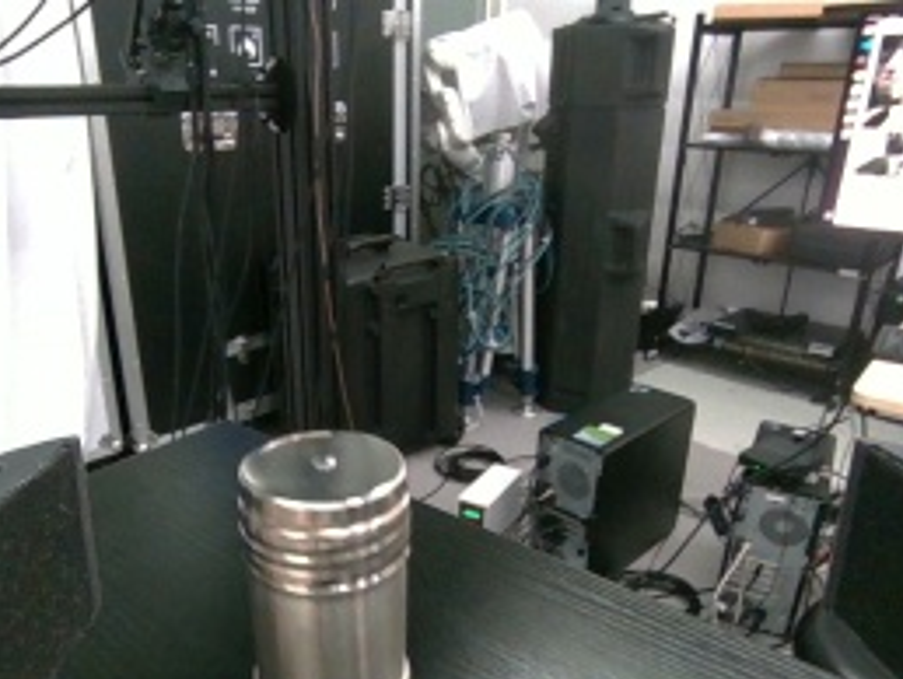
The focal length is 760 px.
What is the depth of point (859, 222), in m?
1.320
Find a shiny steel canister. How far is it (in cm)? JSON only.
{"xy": [323, 484], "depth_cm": 17.5}
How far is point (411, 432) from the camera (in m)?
2.158
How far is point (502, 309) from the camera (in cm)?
228.1
